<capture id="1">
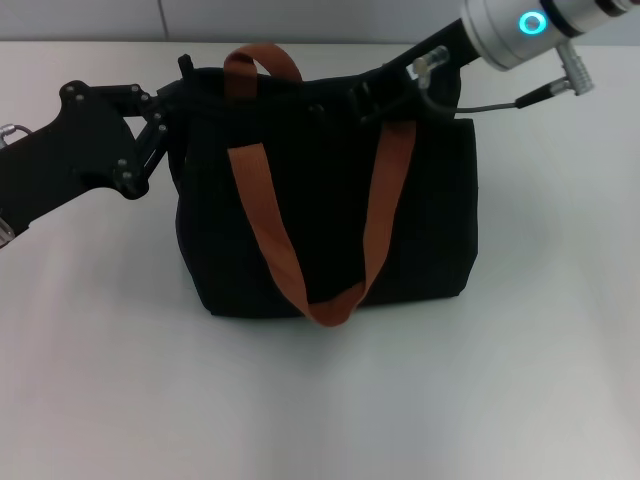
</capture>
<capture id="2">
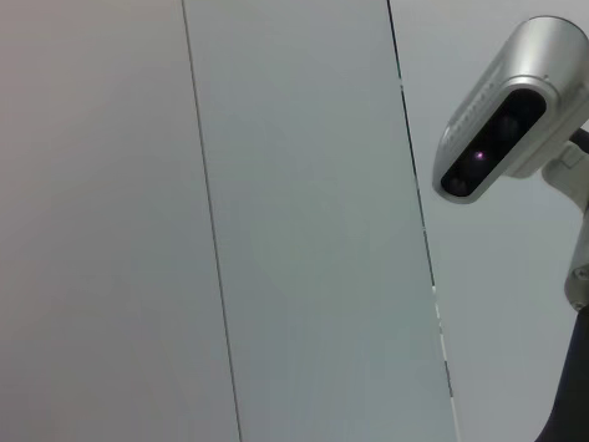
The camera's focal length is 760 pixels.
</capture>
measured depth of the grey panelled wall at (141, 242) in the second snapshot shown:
21.7 inches
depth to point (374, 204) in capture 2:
33.1 inches
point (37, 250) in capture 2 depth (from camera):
18.9 inches
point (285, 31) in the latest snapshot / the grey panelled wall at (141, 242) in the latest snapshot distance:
12.1 inches
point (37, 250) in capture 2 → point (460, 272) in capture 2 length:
21.9 inches
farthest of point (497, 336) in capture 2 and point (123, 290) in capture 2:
point (497, 336) in capture 2
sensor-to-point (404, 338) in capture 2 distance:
33.1 inches
